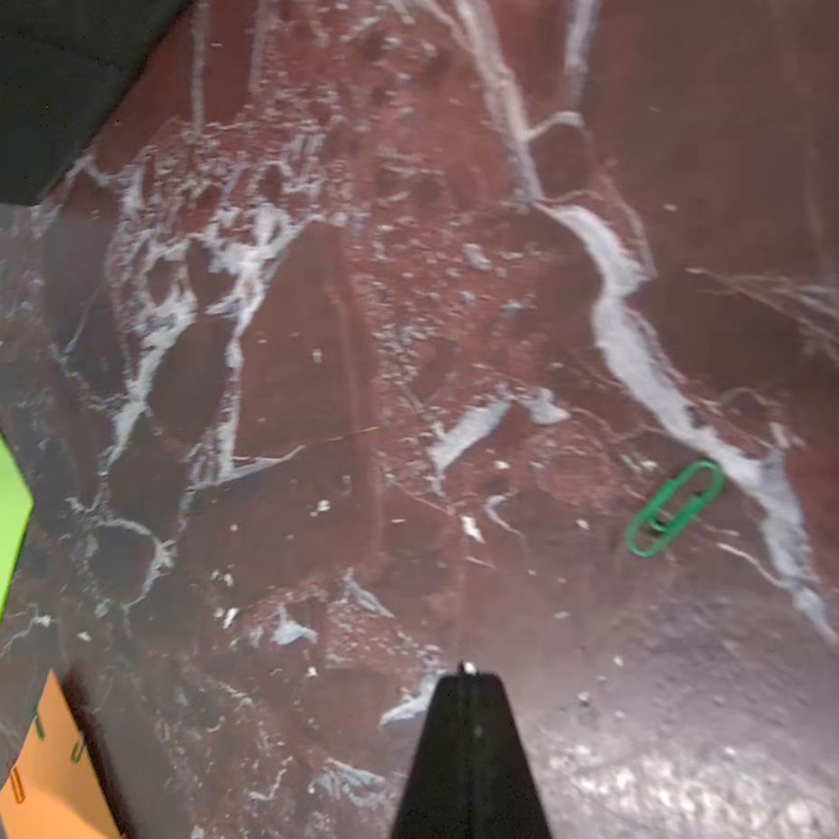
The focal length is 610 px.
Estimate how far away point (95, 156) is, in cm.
32.0
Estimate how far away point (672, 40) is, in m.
0.149
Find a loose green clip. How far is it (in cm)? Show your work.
Position in the image: (674, 508)
Opposite edges: (631, 552), (716, 464)
Span in the image = sqrt((716 - 631)^2 + (552 - 464)^2) = 122 px
Actual span: about 3.0 cm
Depth = focal length * actual span / span in the image = 610 * 3.0 / 122 = 15.0 cm
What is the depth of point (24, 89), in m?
0.270
